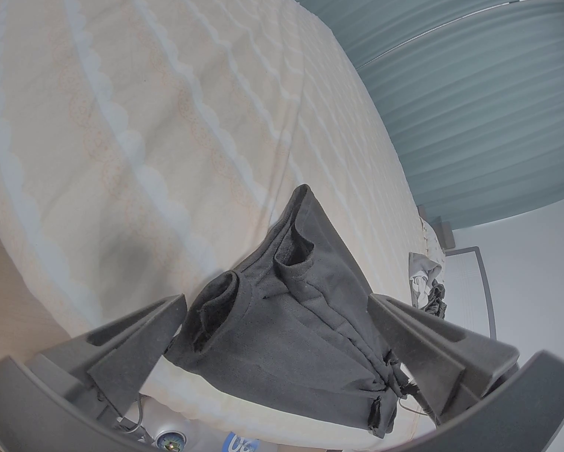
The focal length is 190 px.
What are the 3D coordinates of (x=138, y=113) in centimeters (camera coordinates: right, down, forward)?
(-10.1, -7.7, 10.0)

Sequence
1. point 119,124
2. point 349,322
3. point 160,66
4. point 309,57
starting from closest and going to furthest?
1. point 119,124
2. point 160,66
3. point 349,322
4. point 309,57

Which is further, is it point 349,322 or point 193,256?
point 349,322

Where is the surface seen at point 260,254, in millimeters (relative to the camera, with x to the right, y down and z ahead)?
(-17, 23, 154)

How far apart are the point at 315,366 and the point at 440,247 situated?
166.5 centimetres

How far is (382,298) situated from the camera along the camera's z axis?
0.089 m

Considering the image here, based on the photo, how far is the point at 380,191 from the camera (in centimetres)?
51.3

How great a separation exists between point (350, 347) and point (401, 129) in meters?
1.604

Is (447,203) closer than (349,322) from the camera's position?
No

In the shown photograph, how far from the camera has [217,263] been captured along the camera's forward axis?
135 millimetres

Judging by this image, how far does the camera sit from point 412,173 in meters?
1.442

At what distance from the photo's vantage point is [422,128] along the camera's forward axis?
1.173 meters

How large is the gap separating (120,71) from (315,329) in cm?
28.7

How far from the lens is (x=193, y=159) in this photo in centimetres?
13.2

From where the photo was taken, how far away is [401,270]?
56.6cm

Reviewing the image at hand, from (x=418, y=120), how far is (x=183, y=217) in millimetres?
1703

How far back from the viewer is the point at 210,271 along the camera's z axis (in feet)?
0.429

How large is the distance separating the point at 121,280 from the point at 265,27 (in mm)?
436

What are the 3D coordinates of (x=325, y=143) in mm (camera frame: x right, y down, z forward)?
(75, -139, 306)

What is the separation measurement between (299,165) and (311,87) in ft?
0.706

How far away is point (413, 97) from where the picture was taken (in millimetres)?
1064

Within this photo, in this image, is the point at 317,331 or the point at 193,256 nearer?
the point at 193,256

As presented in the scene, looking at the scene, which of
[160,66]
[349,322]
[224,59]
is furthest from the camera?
[349,322]
